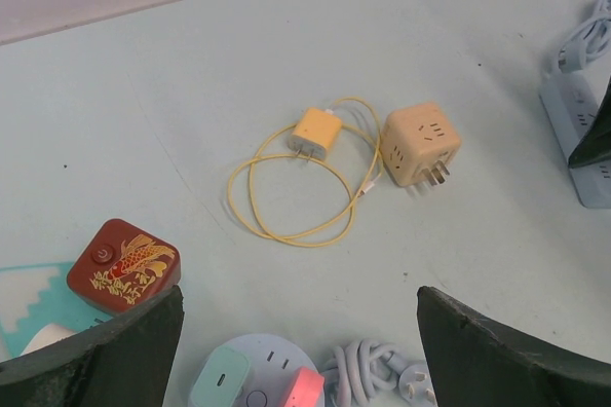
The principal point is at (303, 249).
1. How is the teal plug positioned relative to the gripper's fingertips? Answer with x, y, z in cm, where the camera axes are x right, y up, z backward.
(-5.4, -7.2, -10.6)
